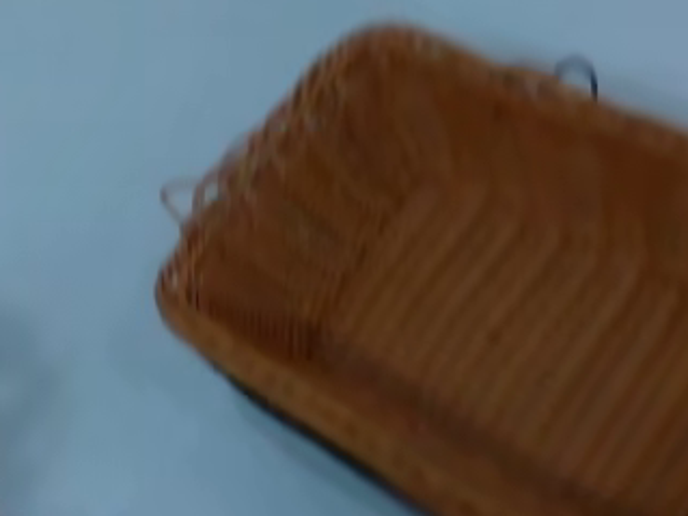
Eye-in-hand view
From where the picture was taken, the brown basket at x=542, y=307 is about 0.657 m away.
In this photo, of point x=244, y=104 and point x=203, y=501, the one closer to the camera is point x=203, y=501.
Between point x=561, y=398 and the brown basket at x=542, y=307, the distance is 0.049 m.
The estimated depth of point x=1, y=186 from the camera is 0.826 m.
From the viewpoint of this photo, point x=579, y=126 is 0.599 m away.
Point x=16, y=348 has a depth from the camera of 0.766 m.
